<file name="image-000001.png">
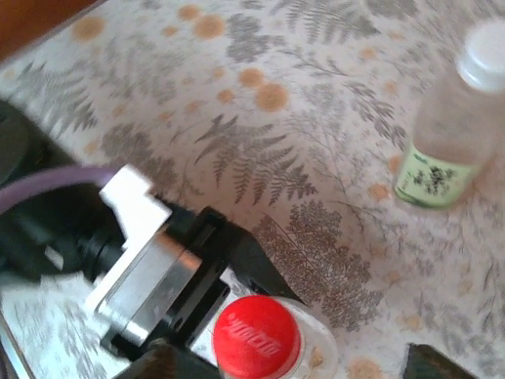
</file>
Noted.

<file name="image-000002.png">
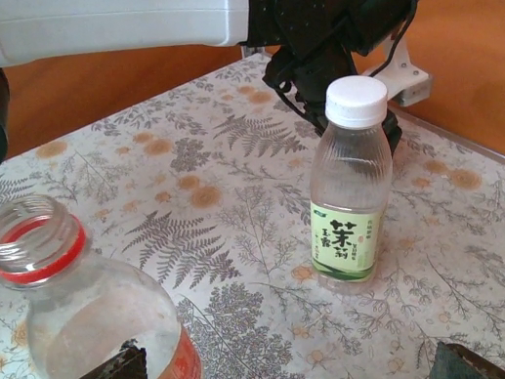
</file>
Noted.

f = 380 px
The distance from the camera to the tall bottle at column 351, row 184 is 275 millimetres.
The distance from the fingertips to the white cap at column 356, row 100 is 189 millimetres.
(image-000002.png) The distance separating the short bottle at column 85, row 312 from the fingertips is 88 millimetres.
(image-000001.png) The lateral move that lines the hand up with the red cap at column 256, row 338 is 11 millimetres to the left.
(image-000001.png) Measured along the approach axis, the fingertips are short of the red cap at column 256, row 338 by 30 millimetres.
